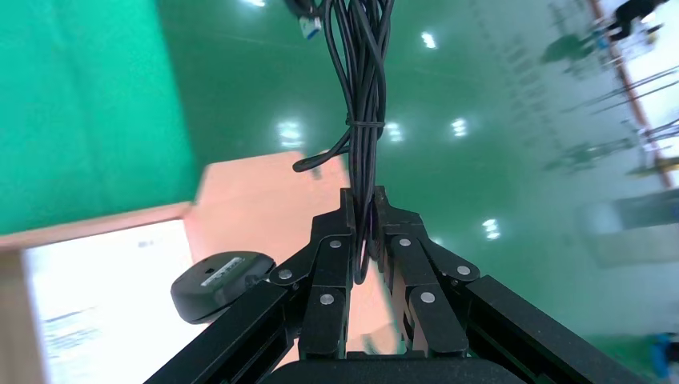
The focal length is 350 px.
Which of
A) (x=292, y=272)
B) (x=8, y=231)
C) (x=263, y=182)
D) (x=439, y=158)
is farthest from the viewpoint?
(x=439, y=158)

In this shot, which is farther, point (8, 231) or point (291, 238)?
point (291, 238)

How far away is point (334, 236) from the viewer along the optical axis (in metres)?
0.121

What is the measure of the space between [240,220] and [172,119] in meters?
0.167

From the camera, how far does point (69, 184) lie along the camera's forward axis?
369 mm

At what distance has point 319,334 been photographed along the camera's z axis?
0.079 m

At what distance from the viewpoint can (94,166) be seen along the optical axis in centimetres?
38.7

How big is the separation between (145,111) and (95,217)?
14.5cm

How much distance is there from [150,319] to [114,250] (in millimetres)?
86

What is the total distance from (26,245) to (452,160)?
0.660 metres

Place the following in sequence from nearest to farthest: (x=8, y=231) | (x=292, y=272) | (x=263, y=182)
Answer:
(x=292, y=272) < (x=8, y=231) < (x=263, y=182)

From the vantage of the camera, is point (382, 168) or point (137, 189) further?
point (382, 168)

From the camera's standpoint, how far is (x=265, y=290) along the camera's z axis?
0.311ft

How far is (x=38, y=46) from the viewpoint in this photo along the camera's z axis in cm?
38.3

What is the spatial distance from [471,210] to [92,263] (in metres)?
0.624

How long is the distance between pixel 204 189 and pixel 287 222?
110mm

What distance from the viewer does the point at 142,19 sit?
466 millimetres

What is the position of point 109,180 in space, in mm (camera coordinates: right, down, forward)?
(-264, -18, 393)

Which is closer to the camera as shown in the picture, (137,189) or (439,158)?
(137,189)

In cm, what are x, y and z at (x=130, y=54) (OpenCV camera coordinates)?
(-27.1, -18.2, 44.4)

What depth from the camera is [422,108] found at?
701mm

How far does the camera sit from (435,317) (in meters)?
0.083

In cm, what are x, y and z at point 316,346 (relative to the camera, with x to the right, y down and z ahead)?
(-0.5, 3.3, 7.6)
